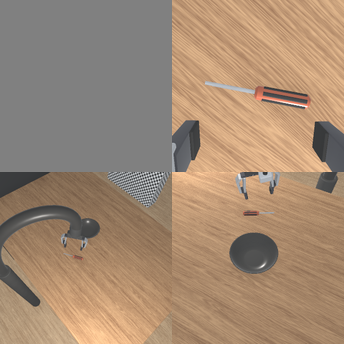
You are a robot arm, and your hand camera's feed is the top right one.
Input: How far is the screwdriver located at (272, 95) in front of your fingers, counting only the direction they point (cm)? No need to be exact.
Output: About 9 cm.
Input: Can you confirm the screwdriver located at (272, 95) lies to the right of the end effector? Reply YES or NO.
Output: YES.
